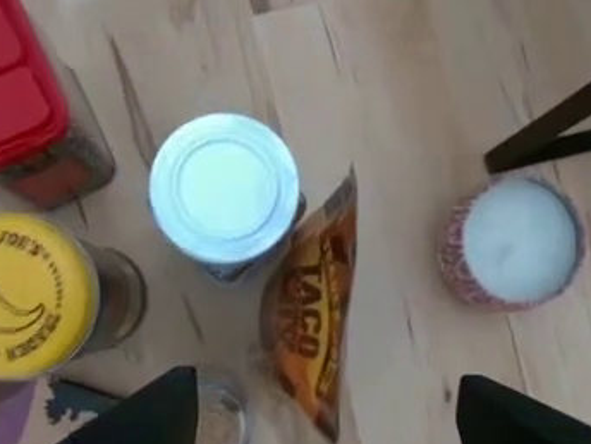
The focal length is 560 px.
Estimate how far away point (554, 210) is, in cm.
25.0
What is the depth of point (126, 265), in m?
0.24
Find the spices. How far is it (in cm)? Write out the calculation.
Location: (225, 190)
Opposite edges: (170, 135), (279, 243)
Size in pixels = √((279 - 170)² + (243 - 135)²) = 153 px
Physical size ≈ 4.5 cm
Depth = focal length × physical size / size in pixels = 560 × 4.5 / 153 = 16.5 cm
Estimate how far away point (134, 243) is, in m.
0.27
